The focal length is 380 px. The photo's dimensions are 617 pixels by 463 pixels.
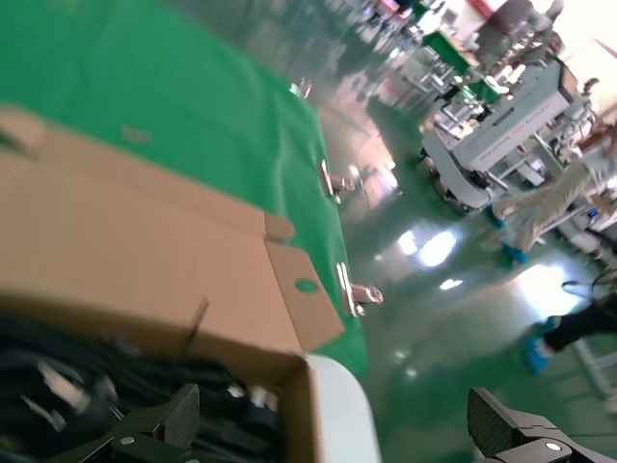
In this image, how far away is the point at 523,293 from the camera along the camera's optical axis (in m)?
3.357

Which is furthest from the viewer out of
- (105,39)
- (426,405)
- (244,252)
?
(426,405)

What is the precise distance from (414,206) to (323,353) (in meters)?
2.816

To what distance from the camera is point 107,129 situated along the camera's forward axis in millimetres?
400

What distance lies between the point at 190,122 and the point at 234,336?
33.1 cm

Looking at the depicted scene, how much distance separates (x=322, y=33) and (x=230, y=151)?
428.4 centimetres

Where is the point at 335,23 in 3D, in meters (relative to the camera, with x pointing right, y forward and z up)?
(0.325, 4.816, 2.700)

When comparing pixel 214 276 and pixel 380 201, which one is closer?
pixel 214 276

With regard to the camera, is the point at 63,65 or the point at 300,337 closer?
the point at 300,337

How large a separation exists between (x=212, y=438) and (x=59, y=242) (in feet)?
0.552

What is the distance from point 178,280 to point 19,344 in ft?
0.346

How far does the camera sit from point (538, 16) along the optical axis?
5225mm

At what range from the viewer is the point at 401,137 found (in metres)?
3.909

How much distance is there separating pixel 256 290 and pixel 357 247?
1.890m

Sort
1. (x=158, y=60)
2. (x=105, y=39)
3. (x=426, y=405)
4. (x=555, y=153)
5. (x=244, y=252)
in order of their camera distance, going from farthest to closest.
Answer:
(x=555, y=153) > (x=426, y=405) > (x=158, y=60) > (x=105, y=39) > (x=244, y=252)

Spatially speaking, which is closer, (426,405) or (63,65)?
(63,65)

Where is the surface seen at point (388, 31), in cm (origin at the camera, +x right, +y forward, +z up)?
(135.6, 649.0, 350.6)

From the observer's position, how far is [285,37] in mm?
3414

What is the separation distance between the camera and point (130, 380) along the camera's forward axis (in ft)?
0.756

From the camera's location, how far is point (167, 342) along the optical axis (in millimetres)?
254

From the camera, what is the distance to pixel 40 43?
411 mm

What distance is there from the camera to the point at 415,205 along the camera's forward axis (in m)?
3.083

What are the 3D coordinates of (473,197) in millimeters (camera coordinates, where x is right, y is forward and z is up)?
(1468, 3388, 330)
